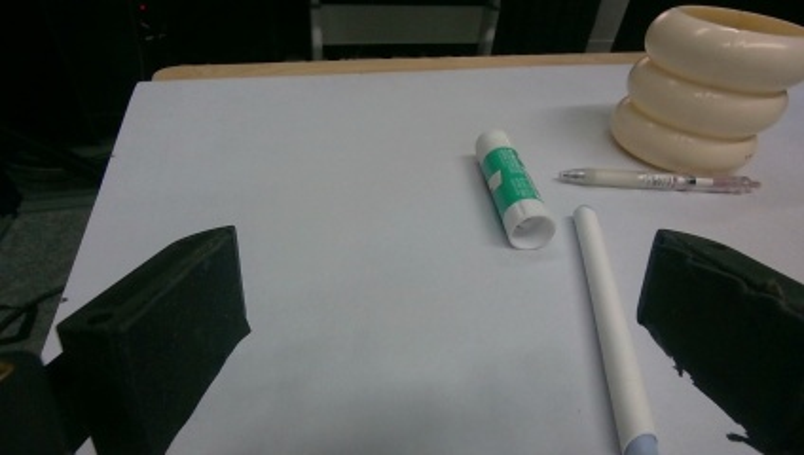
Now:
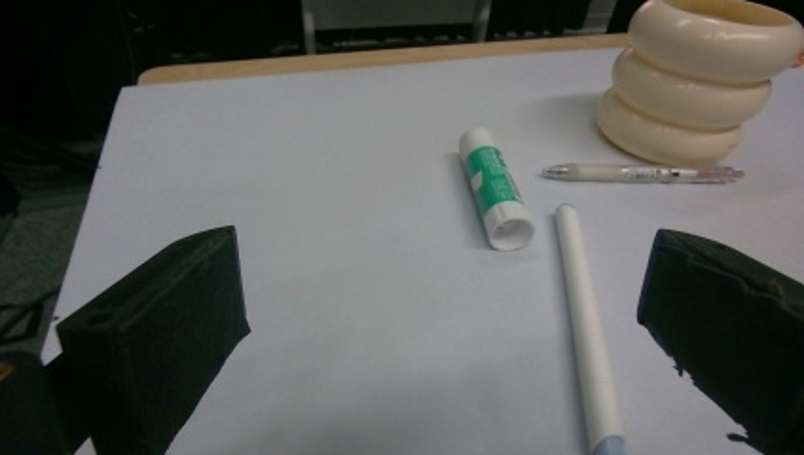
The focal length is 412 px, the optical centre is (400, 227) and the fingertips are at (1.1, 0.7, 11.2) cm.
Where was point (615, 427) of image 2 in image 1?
[647, 425]
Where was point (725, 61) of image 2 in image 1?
[743, 70]
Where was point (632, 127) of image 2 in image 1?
[647, 136]
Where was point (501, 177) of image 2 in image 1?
[520, 176]
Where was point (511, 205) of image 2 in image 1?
[531, 203]
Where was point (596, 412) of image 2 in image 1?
[626, 410]
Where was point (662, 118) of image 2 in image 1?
[679, 126]
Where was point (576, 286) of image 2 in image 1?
[599, 285]
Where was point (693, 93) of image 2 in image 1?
[710, 102]
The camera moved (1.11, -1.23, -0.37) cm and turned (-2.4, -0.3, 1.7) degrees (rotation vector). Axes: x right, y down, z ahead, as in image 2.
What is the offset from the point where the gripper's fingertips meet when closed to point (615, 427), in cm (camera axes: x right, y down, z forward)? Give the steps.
In image 1: (647, 425)
Lens distortion: small
With the camera's turn undone = (647, 425) rotated by (2.4, 0.3, -1.7) degrees = (651, 397)
Parallax in x = 651 − 615 = 36 px
Pixels from centre = 651 − 400 = 251 px
Depth = (focal length × move right − pixels from centre × move ahead) / parallax = (412 × 1.11 − 251 × (-0.37)) / 36 = (457.32 − (-92.87)) / 36 = 550.19 / 36 = 15.3 cm
Right of the camera = (x − centre x) × depth / focal length = (615 − 400) × 15.3 / 412 = 8.0 cm
Down from the camera = (y − centre y) × depth / focal length = (427 − 227) × 15.3 / 412 = 7.4 cm
From the fingertips = (right, down, depth) − fingertips = (8.0, 7.4, 15.3) − (1.1, 0.7, 11.2) = (6.9, 6.7, 4.1) cm
Between the fingers? no
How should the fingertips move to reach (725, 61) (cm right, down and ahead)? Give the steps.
In image 1: (743, 70)
Lens distortion: small
With the camera's turn undone = (743, 70) rotated by (2.4, 0.3, -1.7) degrees = (748, 39)
Parallax in x = 748 − 725 = 23 px
Pixels from centre = 748 − 400 = 348 px
Depth = (focal length × move right − pixels from centre × move ahead) / parallax = (412 × 1.11 − 348 × (-0.37)) / 23 = (457.32 − (-128.76)) / 23 = 586.08 / 23 = 25.5 cm
Right of the camera ≈ 20.4 cm
Down from the camera ≈ -10.4 cm
From the fingertips = (right, down, depth) − fingertips = (20.4, -10.4, 25.5) − (1.1, 0.7, 11.2) = (19.3, -11.1, 14.3) cm
Between the fingers? no
